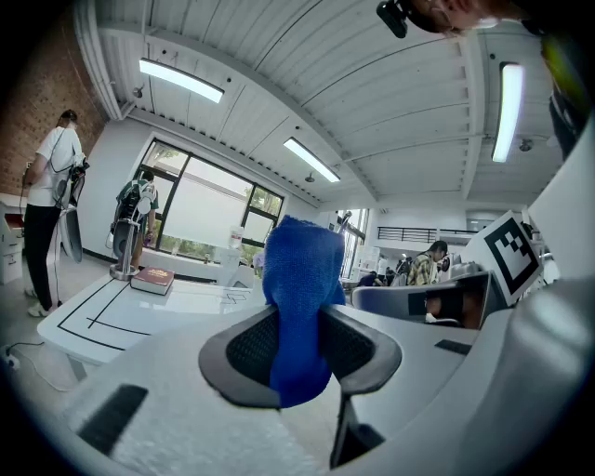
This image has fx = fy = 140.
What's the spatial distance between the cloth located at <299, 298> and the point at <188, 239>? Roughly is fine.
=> Estimated: 3.4m.
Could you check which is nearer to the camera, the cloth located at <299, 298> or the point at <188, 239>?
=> The cloth located at <299, 298> sits closer.
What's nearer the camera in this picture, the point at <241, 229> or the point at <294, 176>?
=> The point at <241, 229> is the nearer one.
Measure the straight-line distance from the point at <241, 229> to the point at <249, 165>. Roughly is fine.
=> Roughly 1.5m.
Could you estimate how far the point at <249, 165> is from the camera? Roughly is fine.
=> Roughly 3.0m.
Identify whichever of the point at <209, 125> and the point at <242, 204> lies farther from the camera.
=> The point at <242, 204>, I'd say.
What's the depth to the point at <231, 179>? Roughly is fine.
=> The point at <231, 179> sits about 3.1m away.
